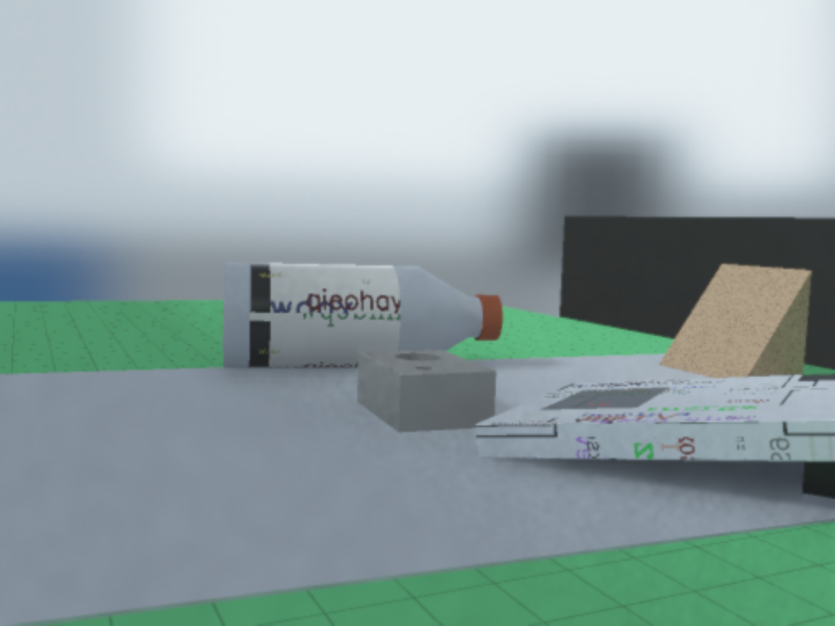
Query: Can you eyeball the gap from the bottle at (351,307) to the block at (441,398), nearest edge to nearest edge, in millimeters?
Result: 65 mm
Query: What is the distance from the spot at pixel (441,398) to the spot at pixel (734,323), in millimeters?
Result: 267 mm
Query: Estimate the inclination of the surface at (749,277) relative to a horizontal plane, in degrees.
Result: 53°
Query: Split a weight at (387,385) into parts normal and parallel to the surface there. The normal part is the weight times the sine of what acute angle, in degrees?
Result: 0°
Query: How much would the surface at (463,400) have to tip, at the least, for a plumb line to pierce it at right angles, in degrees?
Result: 90°
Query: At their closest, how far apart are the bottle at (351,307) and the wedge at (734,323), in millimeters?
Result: 121 mm
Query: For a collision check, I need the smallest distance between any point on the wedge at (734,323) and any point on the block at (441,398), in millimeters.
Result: 198 mm
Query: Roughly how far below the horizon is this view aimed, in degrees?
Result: 6°
